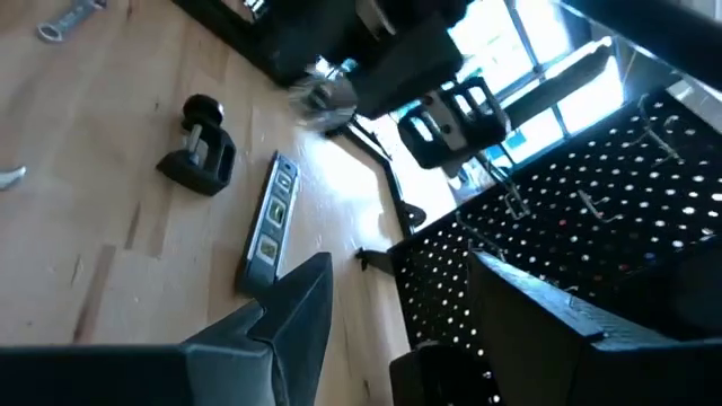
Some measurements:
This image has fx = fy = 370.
Is the peg board seen at x=656, y=192 less than 20 cm from the gripper's fingertips? Return a boolean.

false

